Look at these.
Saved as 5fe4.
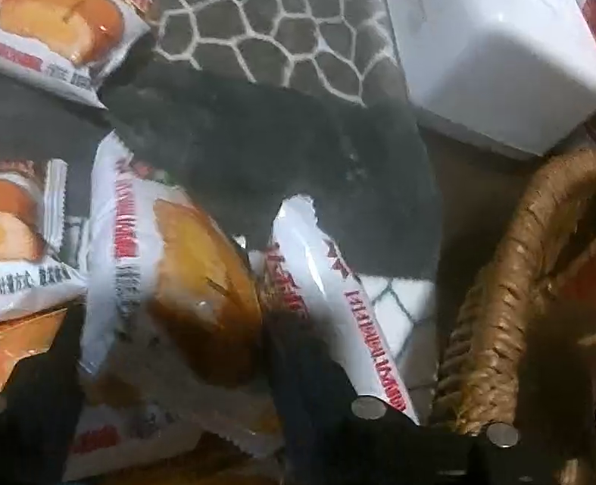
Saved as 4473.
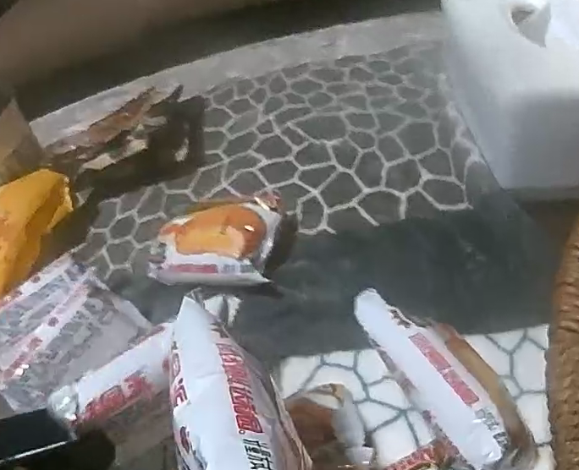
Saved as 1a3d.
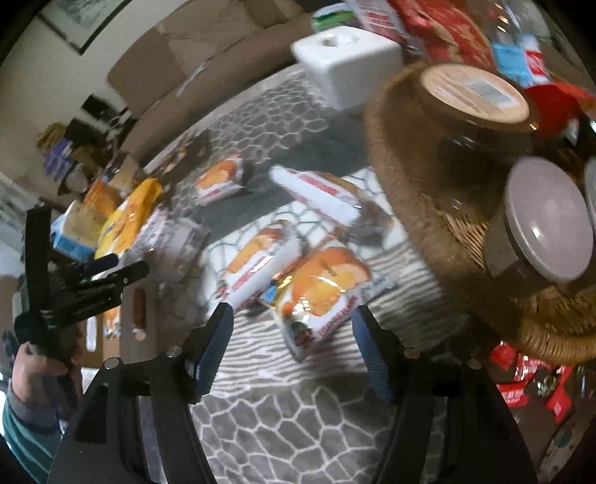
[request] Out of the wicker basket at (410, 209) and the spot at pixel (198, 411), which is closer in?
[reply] wicker basket at (410, 209)
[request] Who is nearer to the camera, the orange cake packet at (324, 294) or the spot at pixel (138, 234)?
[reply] orange cake packet at (324, 294)
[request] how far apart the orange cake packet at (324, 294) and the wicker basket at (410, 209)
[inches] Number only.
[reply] 3.2
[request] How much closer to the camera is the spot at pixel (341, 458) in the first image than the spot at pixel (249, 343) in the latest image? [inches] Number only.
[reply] 5.1
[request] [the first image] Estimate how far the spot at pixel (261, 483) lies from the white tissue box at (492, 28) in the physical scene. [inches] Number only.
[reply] 8.0
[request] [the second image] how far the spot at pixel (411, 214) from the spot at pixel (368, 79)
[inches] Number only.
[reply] 7.0
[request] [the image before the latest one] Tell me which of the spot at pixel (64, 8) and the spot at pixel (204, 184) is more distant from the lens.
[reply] spot at pixel (64, 8)
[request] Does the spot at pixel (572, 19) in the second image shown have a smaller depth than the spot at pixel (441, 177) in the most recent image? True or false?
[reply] False
